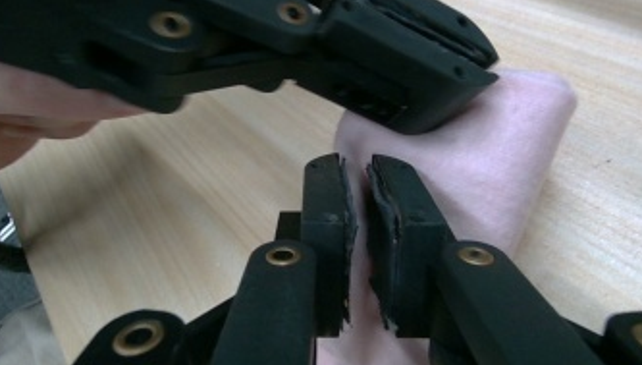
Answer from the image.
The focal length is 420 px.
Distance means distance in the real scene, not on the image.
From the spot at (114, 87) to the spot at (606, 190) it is 123 mm.
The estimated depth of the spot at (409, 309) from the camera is 73 mm.
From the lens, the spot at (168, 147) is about 182 mm away.
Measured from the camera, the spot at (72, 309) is 159 mm away.
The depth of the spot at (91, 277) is 164 mm.
